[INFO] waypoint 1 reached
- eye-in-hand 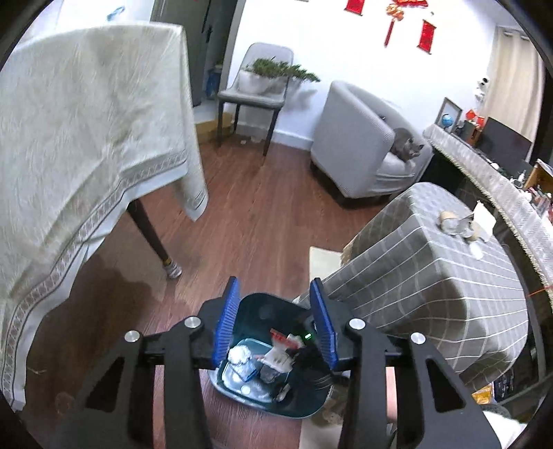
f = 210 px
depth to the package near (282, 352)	34.6 cm.
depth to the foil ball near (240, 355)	49.8 cm.
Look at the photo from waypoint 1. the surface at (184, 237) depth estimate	81.3 cm.
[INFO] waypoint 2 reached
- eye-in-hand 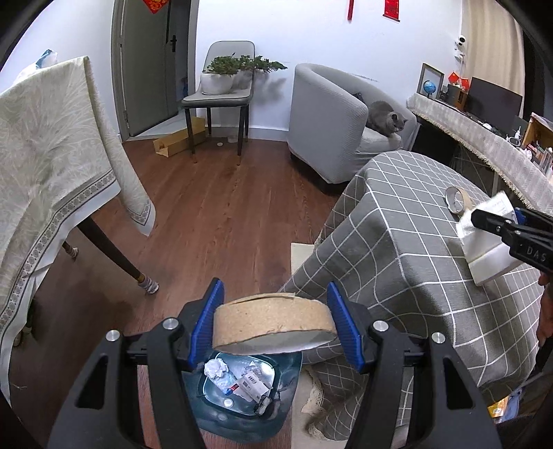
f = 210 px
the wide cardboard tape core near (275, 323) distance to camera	8.2 cm.
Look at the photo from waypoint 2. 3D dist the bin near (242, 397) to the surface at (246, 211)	76.3 cm.
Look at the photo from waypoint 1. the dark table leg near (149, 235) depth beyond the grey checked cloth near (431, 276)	26.7 cm.
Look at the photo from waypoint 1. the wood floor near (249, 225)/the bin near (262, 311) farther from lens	The wood floor.
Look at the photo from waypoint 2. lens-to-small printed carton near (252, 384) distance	43.9 cm.
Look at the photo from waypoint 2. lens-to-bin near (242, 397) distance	43.2 cm.
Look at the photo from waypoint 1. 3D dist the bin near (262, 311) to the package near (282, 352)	13.0 cm.
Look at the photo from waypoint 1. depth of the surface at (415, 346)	6.1 cm.
